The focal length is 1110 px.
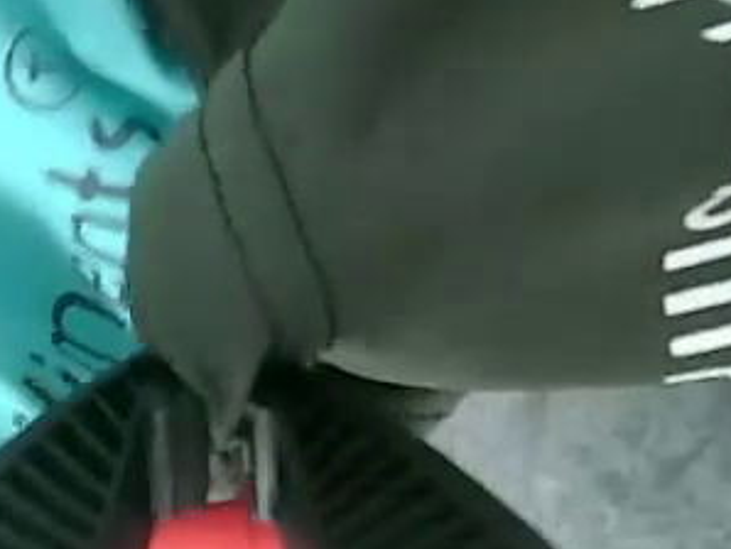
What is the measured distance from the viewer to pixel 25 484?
10.5cm

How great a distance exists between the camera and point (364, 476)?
0.11 m

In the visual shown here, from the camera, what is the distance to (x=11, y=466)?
4.19 inches

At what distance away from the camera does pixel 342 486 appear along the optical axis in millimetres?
109

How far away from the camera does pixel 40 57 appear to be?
0.466 ft

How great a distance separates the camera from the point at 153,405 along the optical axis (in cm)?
12.1

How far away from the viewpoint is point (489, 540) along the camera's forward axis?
0.10 m
